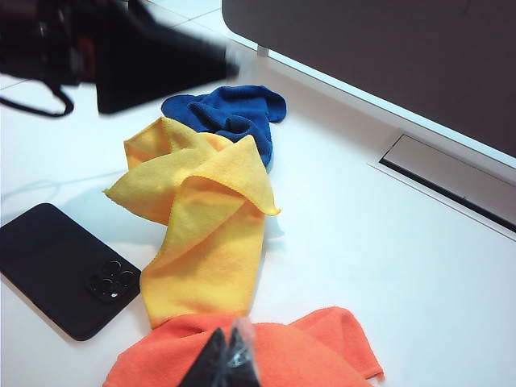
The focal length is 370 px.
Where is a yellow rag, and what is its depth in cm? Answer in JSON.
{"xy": [201, 185], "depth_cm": 34.2}
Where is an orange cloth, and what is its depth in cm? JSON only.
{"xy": [323, 350], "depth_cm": 29.5}
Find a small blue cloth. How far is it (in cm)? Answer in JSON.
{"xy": [243, 117], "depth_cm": 49.4}
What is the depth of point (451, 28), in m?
0.494
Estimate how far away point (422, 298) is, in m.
0.387
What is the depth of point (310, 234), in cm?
43.1
